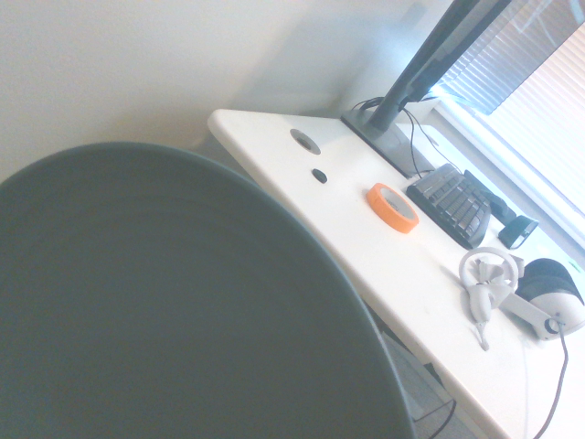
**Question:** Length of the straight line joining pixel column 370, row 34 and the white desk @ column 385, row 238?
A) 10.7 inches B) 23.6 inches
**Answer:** B

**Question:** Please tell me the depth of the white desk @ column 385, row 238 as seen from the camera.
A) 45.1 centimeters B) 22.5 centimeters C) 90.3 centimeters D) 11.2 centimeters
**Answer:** C

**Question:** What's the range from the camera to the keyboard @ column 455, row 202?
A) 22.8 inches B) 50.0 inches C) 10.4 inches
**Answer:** B

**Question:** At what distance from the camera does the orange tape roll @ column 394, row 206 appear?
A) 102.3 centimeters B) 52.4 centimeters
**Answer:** A

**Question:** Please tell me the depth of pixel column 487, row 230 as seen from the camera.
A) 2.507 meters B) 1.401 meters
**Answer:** B

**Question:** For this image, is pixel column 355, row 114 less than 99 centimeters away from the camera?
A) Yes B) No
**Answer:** B

